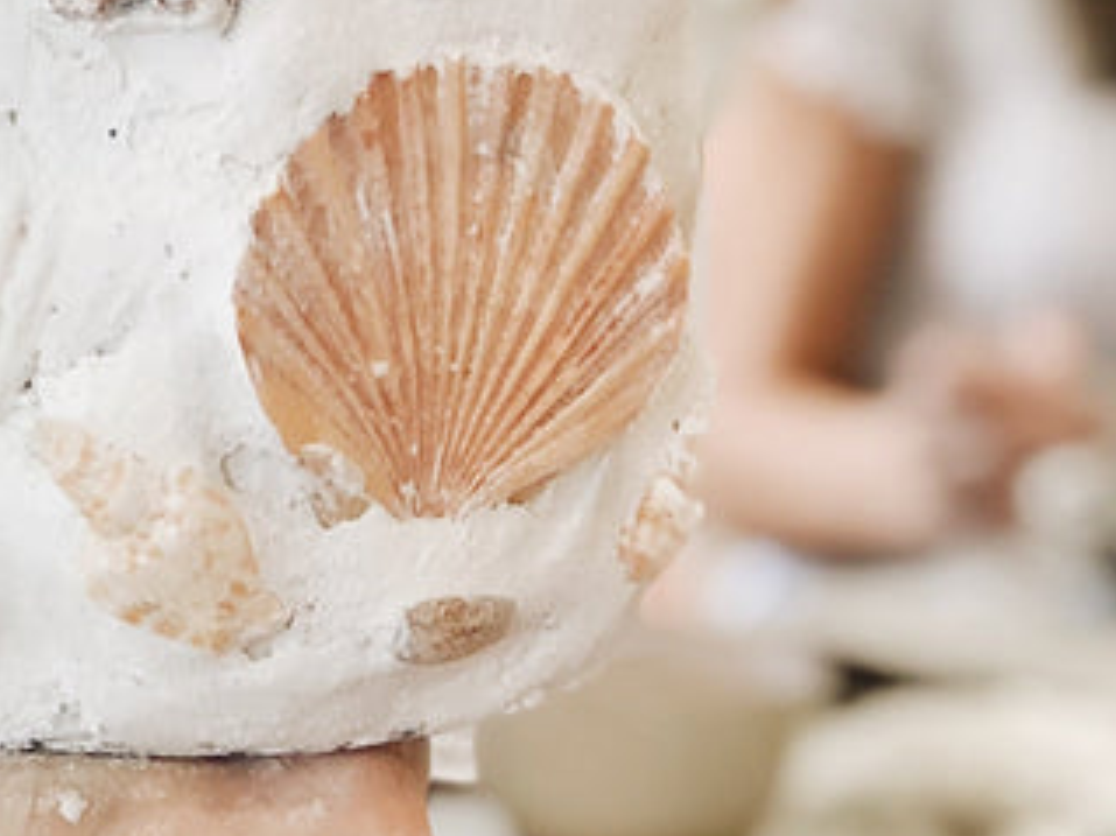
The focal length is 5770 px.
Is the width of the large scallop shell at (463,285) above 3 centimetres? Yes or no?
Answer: Yes.
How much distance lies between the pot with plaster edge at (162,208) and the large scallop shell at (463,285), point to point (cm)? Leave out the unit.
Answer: 4.7
